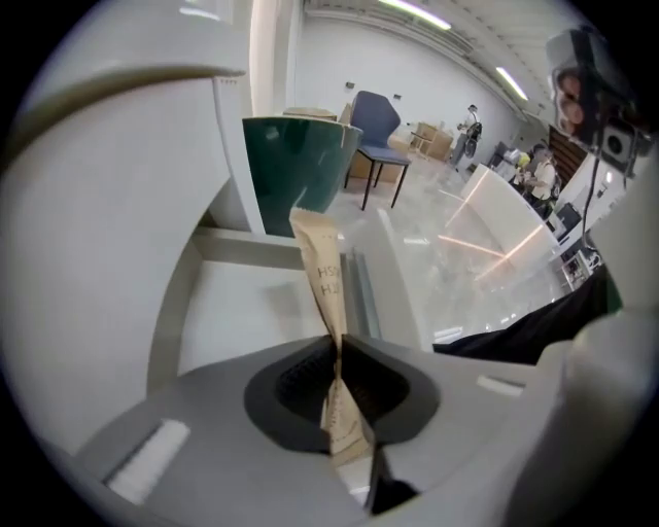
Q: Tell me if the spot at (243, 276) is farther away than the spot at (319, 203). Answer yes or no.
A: no
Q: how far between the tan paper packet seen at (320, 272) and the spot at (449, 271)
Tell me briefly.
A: roughly 1230 mm
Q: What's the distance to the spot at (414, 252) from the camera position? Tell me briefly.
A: Around 1014 mm.
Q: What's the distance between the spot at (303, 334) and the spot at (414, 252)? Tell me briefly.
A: It's about 1043 mm.
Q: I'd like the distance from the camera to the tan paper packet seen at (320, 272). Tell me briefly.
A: Maybe 110 mm.
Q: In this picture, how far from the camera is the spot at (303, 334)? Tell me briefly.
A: 187 mm.
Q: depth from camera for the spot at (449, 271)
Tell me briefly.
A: Around 979 mm.
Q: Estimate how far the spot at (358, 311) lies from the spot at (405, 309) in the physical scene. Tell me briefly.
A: 59 mm or so.
